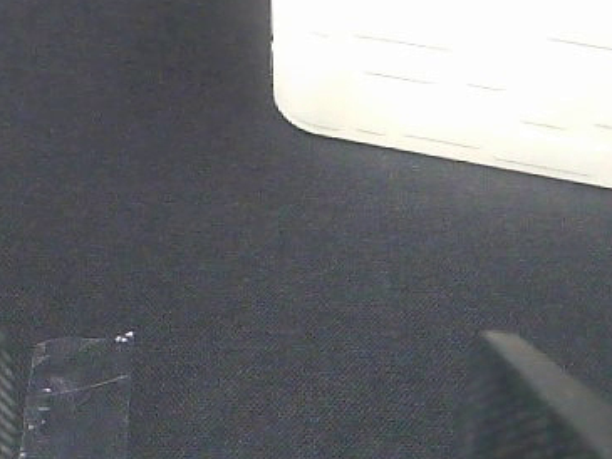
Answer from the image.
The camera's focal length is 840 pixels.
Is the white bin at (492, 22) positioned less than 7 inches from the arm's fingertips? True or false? False.
